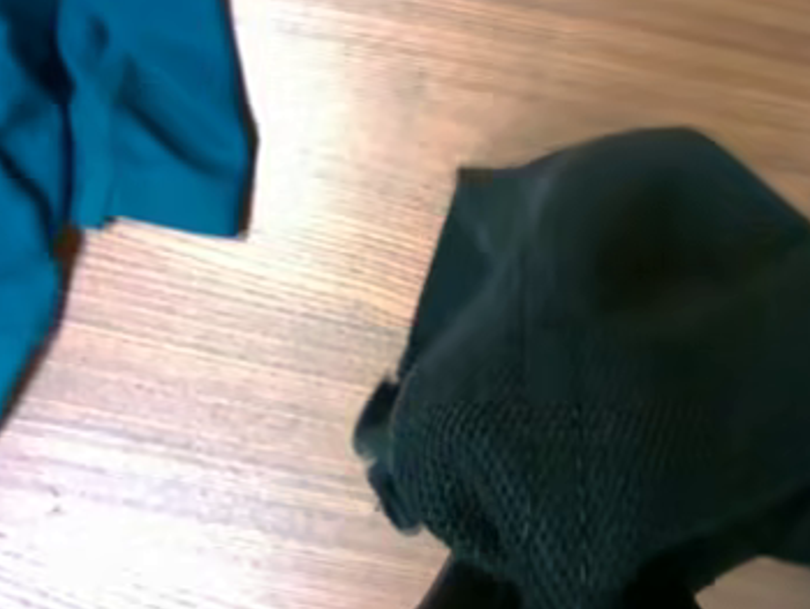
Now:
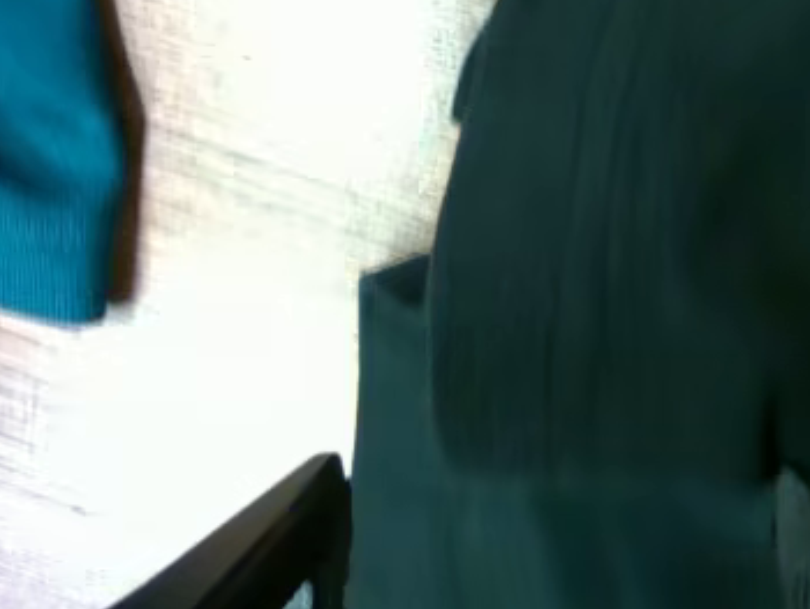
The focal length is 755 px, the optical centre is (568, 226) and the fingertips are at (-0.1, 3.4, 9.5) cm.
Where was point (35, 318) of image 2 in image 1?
[202, 234]
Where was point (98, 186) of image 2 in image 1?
[237, 169]
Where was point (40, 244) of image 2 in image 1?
[208, 196]
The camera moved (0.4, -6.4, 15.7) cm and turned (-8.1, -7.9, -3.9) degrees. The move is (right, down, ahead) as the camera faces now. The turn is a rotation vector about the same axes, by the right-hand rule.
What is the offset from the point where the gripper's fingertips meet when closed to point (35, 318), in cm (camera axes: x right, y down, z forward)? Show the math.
Same point in image 1: (202, 234)
Lens distortion: small
Without the rotation = (202, 234) rotated by (8.1, 7.9, 3.9) degrees = (324, 109)
Parallax in x = 324 - 35 = 289 px
Pixels from centre = 324 - 568 = -244 px
Depth = (focal length × move right - pixels from centre × move ahead) / parallax = (755 × 0.4 - (-244) × 15.7) / 289 = (302 - (-3830.8)) / 289 = 4132.8 / 289 = 14.3 cm
Right of the camera = (x - centre x) × depth / focal length = (35 - 568) × 14.3 / 755 = -10.1 cm
Down from the camera = (y - centre y) × depth / focal length = (318 - 226) × 14.3 / 755 = 1.7 cm
From the fingertips = (right, down, depth) - fingertips = (-10.1, 1.7, 14.3) - (-0.1, 3.4, 9.5) = (-10.0, -1.7, 4.8) cm
Would the fingertips close on that exact spot? no
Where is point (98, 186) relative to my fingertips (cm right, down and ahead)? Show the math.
Same point in image 1: (237, 169)
Lens distortion: small
Without the rotation = (237, 169) rotated by (8.1, 7.9, 3.9) degrees = (357, 47)
Parallax in x = 357 - 98 = 259 px
Pixels from centre = 357 - 568 = -211 px
Depth = (focal length × move right - pixels from centre × move ahead) / parallax = (755 × 0.4 - (-211) × 15.7) / 259 = (302 - (-3312.7)) / 259 = 3614.7 / 259 = 14.0 cm
Right of the camera ≈ -8.9 cm
Down from the camera ≈ -0.7 cm
From the fingertips = (right, down, depth) - fingertips = (-8.9, -0.7, 14.0) - (-0.1, 3.4, 9.5) = (-8.8, -4.1, 4.5) cm
Would the fingertips close on that exact spot? no
